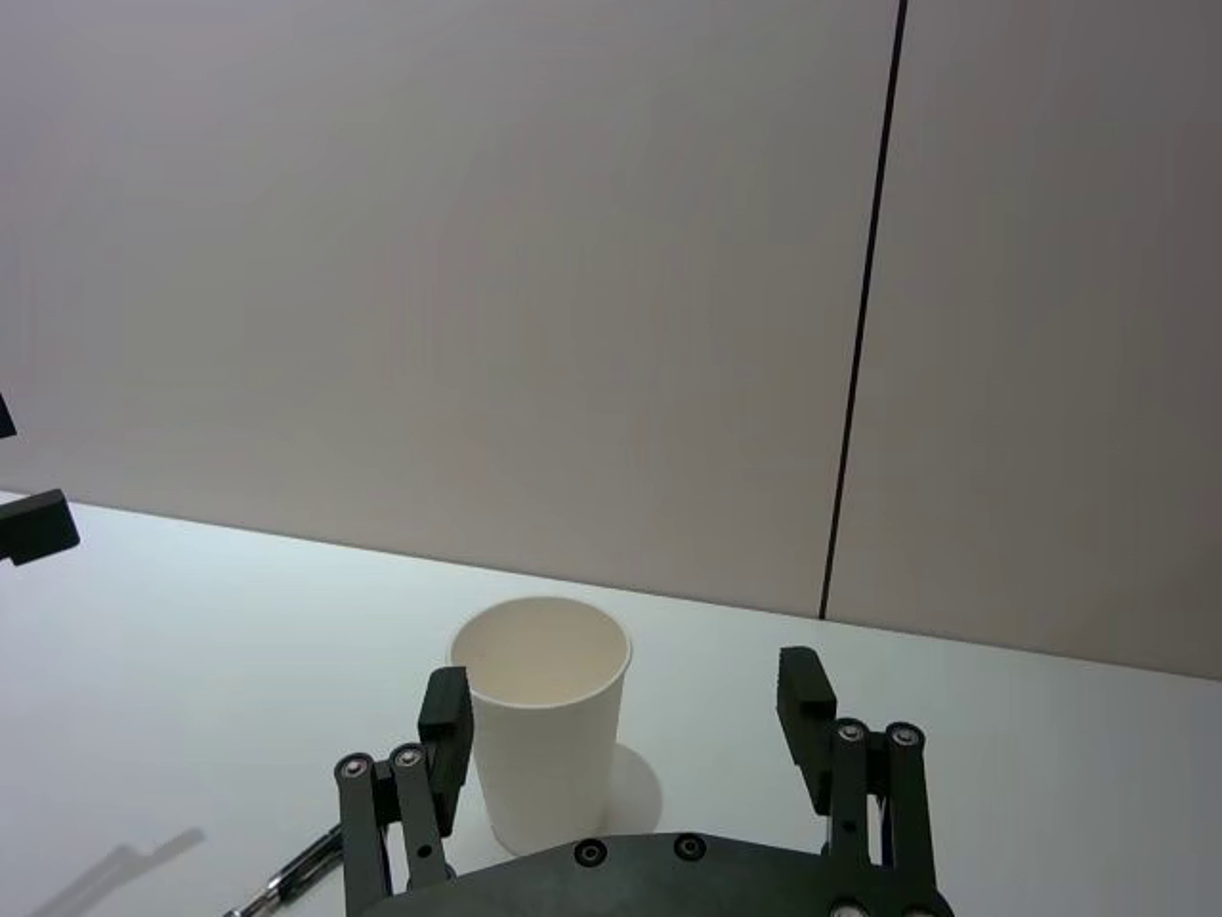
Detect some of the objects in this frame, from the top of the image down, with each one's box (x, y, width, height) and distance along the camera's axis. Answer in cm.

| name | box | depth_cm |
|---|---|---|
| white paper cup | [449, 598, 183, 256] | 40.8 |
| black pen | [223, 825, 119, 92] | 38.7 |

